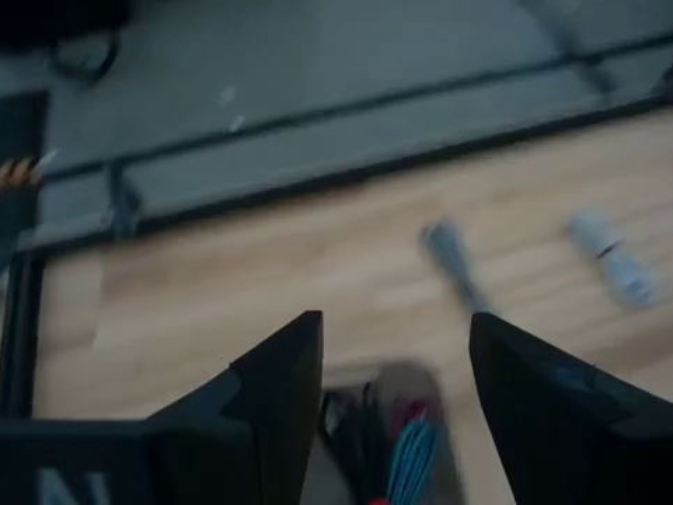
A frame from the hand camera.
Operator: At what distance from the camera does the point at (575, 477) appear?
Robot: Looks like 6.2 centimeters.
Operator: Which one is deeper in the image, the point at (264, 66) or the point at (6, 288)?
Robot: That would be the point at (264, 66).
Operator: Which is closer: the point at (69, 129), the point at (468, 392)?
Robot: That would be the point at (468, 392).
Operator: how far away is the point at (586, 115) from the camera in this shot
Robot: Around 54.1 centimeters.
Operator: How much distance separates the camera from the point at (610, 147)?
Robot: Depth: 52.6 centimeters.
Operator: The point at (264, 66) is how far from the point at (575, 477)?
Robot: Around 212.2 centimeters.
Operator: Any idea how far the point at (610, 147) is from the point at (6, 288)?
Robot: Just about 68.0 centimeters.
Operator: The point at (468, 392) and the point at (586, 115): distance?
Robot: Around 37.9 centimeters, point to point.
